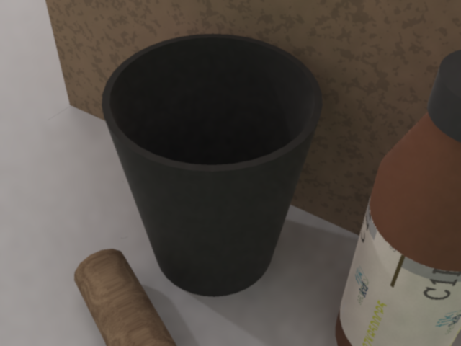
1. Would the surface at 436,29 be farther from the viewpoint than the cup at 212,125? (Y/N)
N
2. need distance the cup at 212,125 to the surface at 77,302
[centimetres]
10.5 centimetres
3. distance from camera to the surface at 77,302, in centimetres?
27.1 centimetres
4. How far away from the viewer does the surface at 173,152 sit, in centimetres?
28.2 centimetres
5. What depth does the camera see the surface at 27,293 at, in centimetres?
27.3 centimetres
6. At what distance from the camera does the surface at 37,330 appear, in centimetres?
26.0 centimetres
7. Which lies at a shorter distance from the camera: the surface at 444,41 or the surface at 129,285?
The surface at 444,41
